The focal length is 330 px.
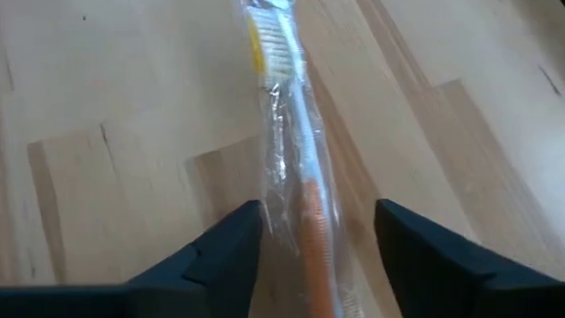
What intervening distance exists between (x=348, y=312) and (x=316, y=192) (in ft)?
0.122

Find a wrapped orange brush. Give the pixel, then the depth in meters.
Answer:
(300, 196), 0.102 meters

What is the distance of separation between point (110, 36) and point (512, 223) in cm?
15.1

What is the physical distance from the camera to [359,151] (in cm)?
11.1

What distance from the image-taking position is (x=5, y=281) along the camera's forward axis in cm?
9.1

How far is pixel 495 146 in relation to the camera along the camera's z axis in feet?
0.384

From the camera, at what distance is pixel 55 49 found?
0.107 meters

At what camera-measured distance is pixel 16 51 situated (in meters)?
0.105

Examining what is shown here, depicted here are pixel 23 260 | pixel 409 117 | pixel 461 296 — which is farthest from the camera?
pixel 409 117

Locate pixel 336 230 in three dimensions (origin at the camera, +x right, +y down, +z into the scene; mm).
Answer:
(17, 23, 103)

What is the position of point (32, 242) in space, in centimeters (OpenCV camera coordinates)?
(-7.0, 2.3, 9.4)

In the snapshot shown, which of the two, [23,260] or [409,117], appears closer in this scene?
[23,260]

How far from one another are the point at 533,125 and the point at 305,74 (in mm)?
89

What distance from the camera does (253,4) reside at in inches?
4.58

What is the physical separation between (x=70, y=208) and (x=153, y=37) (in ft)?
0.197

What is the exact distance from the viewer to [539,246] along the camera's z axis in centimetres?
11.0

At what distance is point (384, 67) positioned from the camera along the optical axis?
119mm

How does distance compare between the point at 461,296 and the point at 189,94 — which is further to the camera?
the point at 189,94
